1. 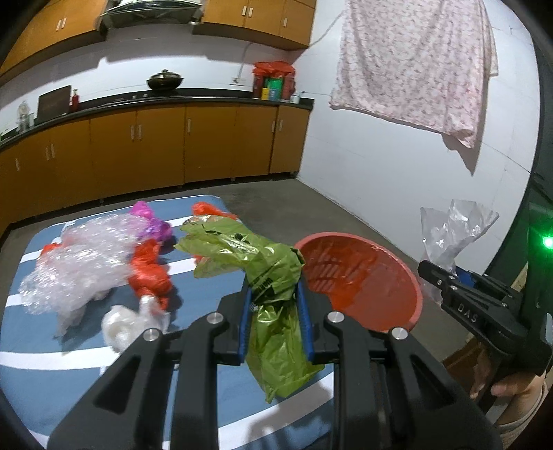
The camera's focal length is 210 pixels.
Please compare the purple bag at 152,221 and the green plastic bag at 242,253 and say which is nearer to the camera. green plastic bag
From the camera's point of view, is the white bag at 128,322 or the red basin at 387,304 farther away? red basin
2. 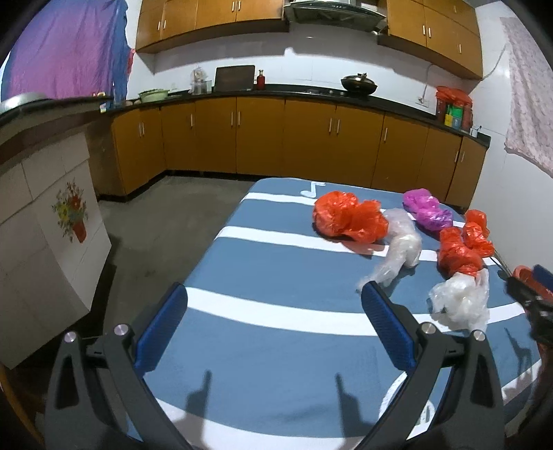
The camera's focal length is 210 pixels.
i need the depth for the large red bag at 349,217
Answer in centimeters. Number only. 28.0
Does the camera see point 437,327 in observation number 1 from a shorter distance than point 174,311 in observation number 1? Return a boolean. false
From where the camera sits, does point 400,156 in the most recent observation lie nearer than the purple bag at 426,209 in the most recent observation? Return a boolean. false
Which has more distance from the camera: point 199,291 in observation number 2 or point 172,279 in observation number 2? point 172,279 in observation number 2
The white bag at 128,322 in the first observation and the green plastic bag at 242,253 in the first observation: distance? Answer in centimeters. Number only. 16.9
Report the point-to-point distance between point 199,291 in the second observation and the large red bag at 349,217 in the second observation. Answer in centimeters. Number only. 21.3
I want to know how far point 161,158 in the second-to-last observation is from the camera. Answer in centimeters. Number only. 136.6
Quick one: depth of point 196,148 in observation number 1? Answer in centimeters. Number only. 148.6
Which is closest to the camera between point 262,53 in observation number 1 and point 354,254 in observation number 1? point 354,254 in observation number 1
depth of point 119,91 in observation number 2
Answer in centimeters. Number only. 128.5
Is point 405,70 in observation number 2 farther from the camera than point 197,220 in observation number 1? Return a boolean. true
